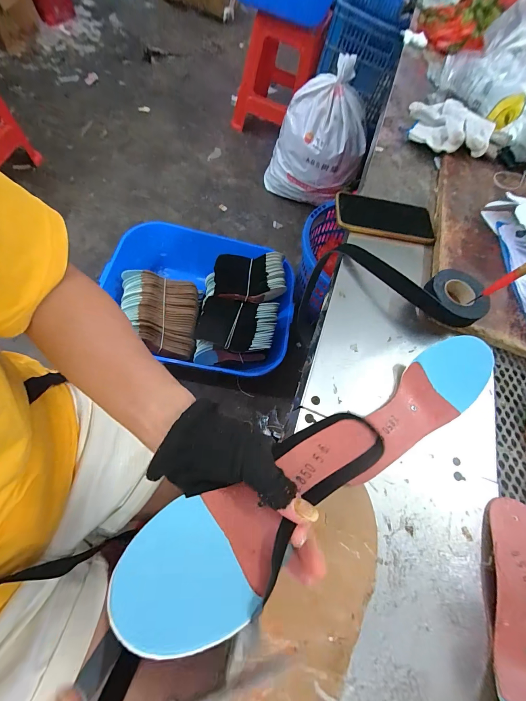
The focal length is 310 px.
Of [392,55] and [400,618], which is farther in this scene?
[392,55]

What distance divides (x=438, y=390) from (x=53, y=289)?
1.345ft

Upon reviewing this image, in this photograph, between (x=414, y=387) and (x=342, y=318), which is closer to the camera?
(x=414, y=387)

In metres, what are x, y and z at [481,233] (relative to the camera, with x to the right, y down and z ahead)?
(0.355, -0.191, 0.497)

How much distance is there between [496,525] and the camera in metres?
0.31

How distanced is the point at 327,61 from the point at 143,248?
1.10 m

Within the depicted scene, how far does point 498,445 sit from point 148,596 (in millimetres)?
422

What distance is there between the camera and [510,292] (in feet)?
1.46

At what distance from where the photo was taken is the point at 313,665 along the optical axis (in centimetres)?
24.0

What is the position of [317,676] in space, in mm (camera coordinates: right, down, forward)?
(43, 254, 238)

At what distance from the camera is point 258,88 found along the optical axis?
6.401ft

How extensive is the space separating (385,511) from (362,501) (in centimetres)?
2.5

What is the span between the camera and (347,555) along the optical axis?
0.921 feet

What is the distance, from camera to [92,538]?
15.31 inches

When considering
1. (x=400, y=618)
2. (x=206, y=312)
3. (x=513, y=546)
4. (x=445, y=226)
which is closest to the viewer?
(x=400, y=618)

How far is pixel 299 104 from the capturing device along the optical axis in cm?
119.7

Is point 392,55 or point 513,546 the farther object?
point 392,55

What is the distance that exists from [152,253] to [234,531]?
44.61 inches

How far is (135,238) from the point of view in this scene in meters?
1.10

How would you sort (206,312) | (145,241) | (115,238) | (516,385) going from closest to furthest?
(516,385) → (206,312) → (145,241) → (115,238)

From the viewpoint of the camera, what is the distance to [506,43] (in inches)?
24.36

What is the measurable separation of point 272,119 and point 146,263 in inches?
44.32

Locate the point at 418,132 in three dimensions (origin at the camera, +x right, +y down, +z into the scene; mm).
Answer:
(303, -426, 598)
